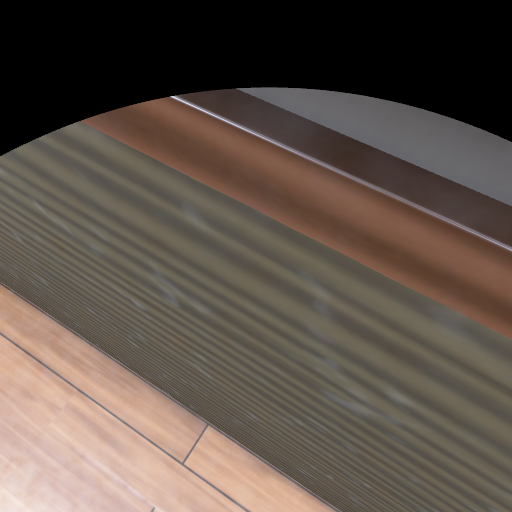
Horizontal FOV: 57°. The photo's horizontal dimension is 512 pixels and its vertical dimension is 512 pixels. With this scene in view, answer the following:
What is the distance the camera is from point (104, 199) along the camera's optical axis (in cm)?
39.5

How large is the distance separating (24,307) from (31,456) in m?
0.491

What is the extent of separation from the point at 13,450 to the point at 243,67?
1635mm

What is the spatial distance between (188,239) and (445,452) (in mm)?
293

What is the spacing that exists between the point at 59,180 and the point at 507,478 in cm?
45.7

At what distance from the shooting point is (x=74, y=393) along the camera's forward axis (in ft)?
4.761

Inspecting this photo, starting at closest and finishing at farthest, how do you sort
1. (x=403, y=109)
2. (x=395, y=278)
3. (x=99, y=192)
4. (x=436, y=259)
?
(x=403, y=109)
(x=436, y=259)
(x=395, y=278)
(x=99, y=192)

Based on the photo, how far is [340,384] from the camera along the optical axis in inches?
16.87

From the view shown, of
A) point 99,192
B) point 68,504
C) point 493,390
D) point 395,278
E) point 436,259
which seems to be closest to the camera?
point 436,259

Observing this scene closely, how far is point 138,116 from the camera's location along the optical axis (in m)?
0.250

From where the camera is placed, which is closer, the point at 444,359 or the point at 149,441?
the point at 444,359

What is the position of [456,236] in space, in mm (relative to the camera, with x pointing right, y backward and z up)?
(80, -186, 8)

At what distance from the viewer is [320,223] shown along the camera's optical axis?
232 mm

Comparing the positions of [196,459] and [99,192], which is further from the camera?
[196,459]

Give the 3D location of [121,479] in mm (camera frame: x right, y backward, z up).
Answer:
(-383, -1329, -636)

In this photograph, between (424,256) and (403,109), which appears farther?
(424,256)

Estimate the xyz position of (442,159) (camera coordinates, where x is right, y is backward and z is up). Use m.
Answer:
(0.074, -0.186, 0.038)

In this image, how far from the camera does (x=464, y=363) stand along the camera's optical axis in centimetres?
27.2

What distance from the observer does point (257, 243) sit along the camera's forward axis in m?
0.300

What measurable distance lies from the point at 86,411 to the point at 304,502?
27.39 inches

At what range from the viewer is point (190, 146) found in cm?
24.4

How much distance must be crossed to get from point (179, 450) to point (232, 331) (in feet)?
3.347

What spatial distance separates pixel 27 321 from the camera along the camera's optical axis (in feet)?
5.158
